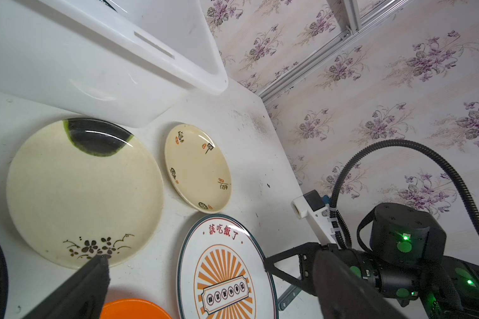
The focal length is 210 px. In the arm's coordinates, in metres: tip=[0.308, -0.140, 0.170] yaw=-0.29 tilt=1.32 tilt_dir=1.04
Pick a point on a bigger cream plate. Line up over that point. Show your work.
Bigger cream plate: at (86, 181)
Spot straight below the gripper: (79, 312)
Offset right in the image ≈ -0.037 m, ignoring height (the point only appears right of the landing spot because of the viewpoint)
Offset up in the image ≈ 0.102 m
Image right, in the arm's axes = (cos(yaw), sin(yaw)) = (cos(-0.29), sin(-0.29)) = (0.958, -0.286)
Image up, in the arm's axes = (-sin(yaw), cos(yaw)) = (0.286, 0.958)
Move = offset right × image right + offset up × image up = -0.037 × (0.958, -0.286) + 0.102 × (0.286, 0.958) = (-0.006, 0.108) m
Target = tip + move = (0.308, -0.140) + (-0.006, 0.108) = (0.302, -0.032) m
Length of the move = √((-0.006)² + 0.108²) = 0.108 m
Already lined up (within 0.02 m)? 0.108 ≥ 0.02, so no
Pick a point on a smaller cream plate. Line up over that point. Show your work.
Smaller cream plate: at (195, 161)
Spot straight below the gripper: (79, 312)
Offset right in the image ≈ 0.108 m
Offset up in the image ≈ 0.211 m
Image right, in the arm's axes = (cos(yaw), sin(yaw)) = (cos(-0.29), sin(-0.29)) = (0.958, -0.286)
Image up, in the arm's axes = (-sin(yaw), cos(yaw)) = (0.286, 0.958)
Move = offset right × image right + offset up × image up = 0.108 × (0.958, -0.286) + 0.211 × (0.286, 0.958) = (0.164, 0.171) m
Target = tip + move = (0.308, -0.140) + (0.164, 0.171) = (0.472, 0.031) m
Length of the move = √(0.164² + 0.171²) = 0.237 m
Already lined up (within 0.02 m)? 0.237 ≥ 0.02, so no
